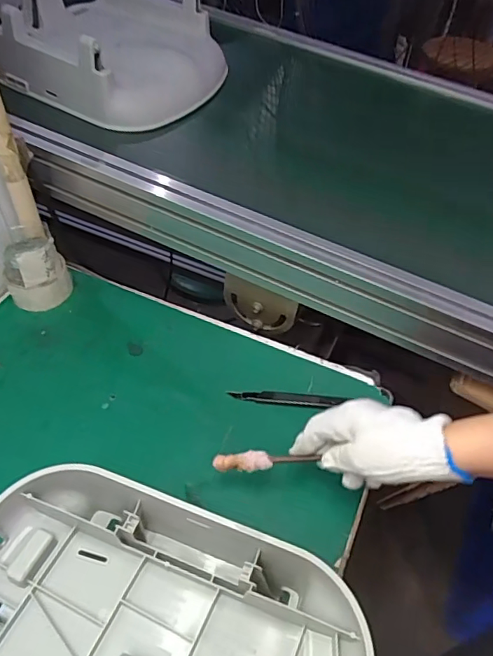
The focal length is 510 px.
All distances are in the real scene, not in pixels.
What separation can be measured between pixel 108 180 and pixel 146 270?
3.674ft

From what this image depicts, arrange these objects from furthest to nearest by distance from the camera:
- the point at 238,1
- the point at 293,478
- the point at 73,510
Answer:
the point at 238,1 > the point at 293,478 > the point at 73,510

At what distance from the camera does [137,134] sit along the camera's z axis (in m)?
0.721

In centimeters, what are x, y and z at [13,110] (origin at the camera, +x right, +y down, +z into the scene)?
(-34.6, -32.5, 75.9)

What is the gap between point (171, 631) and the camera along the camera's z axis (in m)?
0.411

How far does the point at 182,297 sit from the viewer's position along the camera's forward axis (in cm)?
172.8

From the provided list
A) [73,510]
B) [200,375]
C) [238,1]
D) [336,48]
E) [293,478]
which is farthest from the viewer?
[238,1]

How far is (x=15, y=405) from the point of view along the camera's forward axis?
24.84 inches

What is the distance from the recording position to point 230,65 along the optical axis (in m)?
0.854

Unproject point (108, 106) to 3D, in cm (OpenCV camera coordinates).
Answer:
(-18.8, -30.3, 69.3)

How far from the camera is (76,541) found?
1.473 ft

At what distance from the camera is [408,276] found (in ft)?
1.938

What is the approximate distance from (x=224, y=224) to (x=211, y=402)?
0.710ft

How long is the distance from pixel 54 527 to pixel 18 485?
0.054 m

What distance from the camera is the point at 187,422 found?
61.1 cm

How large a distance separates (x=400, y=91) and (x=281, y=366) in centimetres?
57.4

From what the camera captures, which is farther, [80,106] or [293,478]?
[80,106]

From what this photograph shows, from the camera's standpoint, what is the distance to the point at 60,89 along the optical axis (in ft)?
2.321

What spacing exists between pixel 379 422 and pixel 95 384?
1.155 feet

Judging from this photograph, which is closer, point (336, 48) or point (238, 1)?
point (336, 48)

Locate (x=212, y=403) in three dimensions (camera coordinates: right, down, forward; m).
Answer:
(-0.041, 0.091, 0.624)

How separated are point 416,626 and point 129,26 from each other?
54.88 inches

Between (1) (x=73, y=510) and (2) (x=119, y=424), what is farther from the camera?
(2) (x=119, y=424)
